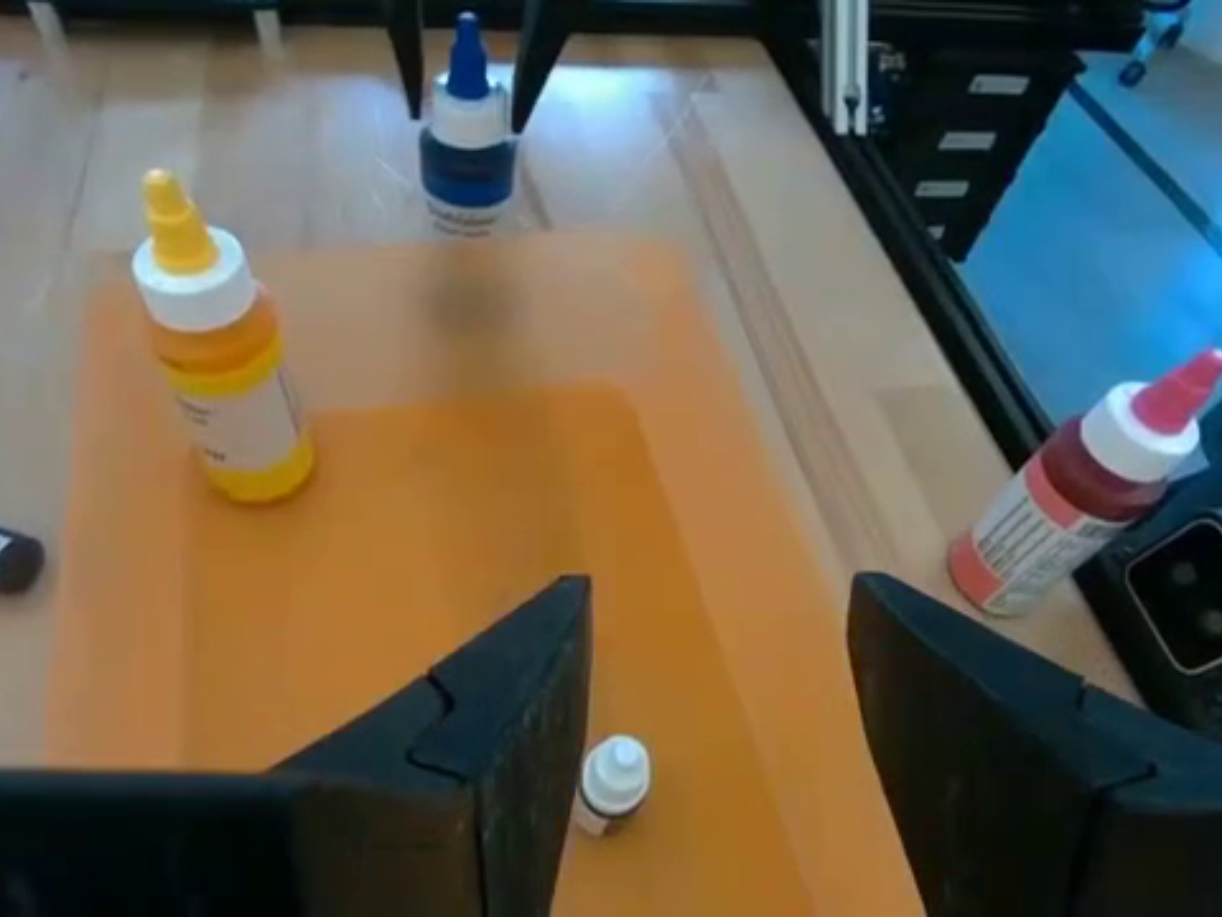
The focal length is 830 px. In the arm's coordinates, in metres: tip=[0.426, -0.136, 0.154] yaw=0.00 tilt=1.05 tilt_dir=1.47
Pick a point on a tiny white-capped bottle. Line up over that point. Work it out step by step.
Tiny white-capped bottle: at (612, 778)
Spot straight below the gripper: (569, 891)
Error right in the image ≈ 0.006 m
Error up in the image ≈ 0.017 m
Image right, in the arm's axes = (cos(yaw), sin(yaw)) = (cos(0.00), sin(0.00)) = (1.000, 0.000)
Image up, in the arm's axes = (-sin(yaw), cos(yaw)) = (0.000, 1.000)
Move = error right · image right + error up · image up = 0.006 · (1.000, 0.000) + 0.017 · (0.000, 1.000) = (0.006, 0.017) m
New position = tip + move = (0.426, -0.136) + (0.006, 0.017) = (0.432, -0.119) m
Distance to move = √(0.006² + 0.017²) = 0.018 m
Lined up before moving (within 0.02 m)? 0.018 < 0.02, so yes
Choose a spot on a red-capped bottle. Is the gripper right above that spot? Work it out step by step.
Red-capped bottle: at (1075, 497)
Spot straight below the gripper: (569, 891)
Error right in the image ≈ 0.144 m
Error up in the image ≈ 0.099 m
Image right, in the arm's axes = (cos(yaw), sin(yaw)) = (cos(0.00), sin(0.00)) = (1.000, 0.000)
Image up, in the arm's axes = (-sin(yaw), cos(yaw)) = (0.000, 1.000)
Move = error right · image right + error up · image up = 0.144 · (1.000, 0.000) + 0.099 · (0.000, 1.000) = (0.144, 0.099) m
New position = tip + move = (0.426, -0.136) + (0.144, 0.099) = (0.570, -0.037) m
Distance to move = √(0.144² + 0.099²) = 0.175 m
Lined up (within 0.02 m)? 0.175 ≥ 0.02, so no
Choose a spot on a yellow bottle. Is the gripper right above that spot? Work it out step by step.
Yellow bottle: at (220, 357)
Spot straight below the gripper: (569, 891)
Error right in the image ≈ -0.110 m
Error up in the image ≈ 0.112 m
Image right, in the arm's axes = (cos(yaw), sin(yaw)) = (cos(0.00), sin(0.00)) = (1.000, 0.000)
Image up, in the arm's axes = (-sin(yaw), cos(yaw)) = (0.000, 1.000)
Move = error right · image right + error up · image up = -0.110 · (1.000, 0.000) + 0.112 · (0.000, 1.000) = (-0.110, 0.112) m
New position = tip + move = (0.426, -0.136) + (-0.110, 0.112) = (0.316, -0.024) m
Distance to move = √((-0.110)² + 0.112²) = 0.157 m
Lined up (within 0.02 m)? 0.157 ≥ 0.02, so no
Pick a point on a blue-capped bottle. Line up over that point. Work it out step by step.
Blue-capped bottle: at (464, 159)
Spot straight below the gripper: (569, 891)
Error right in the image ≈ -0.057 m
Error up in the image ≈ 0.214 m
Image right, in the arm's axes = (cos(yaw), sin(yaw)) = (cos(0.00), sin(0.00)) = (1.000, 0.000)
Image up, in the arm's axes = (-sin(yaw), cos(yaw)) = (0.000, 1.000)
Move = error right · image right + error up · image up = -0.057 · (1.000, 0.000) + 0.214 · (0.000, 1.000) = (-0.057, 0.214) m
New position = tip + move = (0.426, -0.136) + (-0.057, 0.214) = (0.369, 0.078) m
Distance to move = √((-0.057)² + 0.214²) = 0.221 m
Lined up before moving (within 0.02 m)? 0.221 ≥ 0.02, so no
